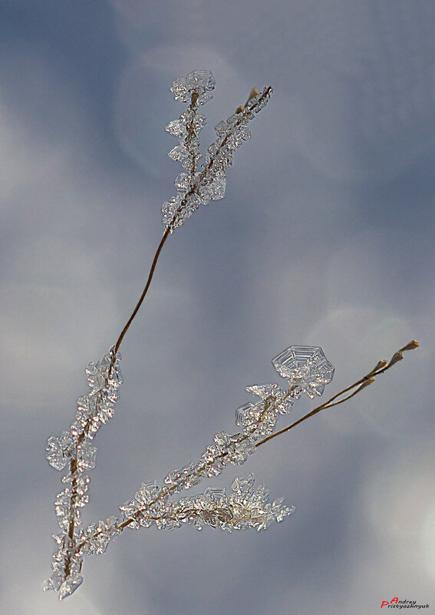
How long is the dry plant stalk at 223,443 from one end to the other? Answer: 4.2 cm.
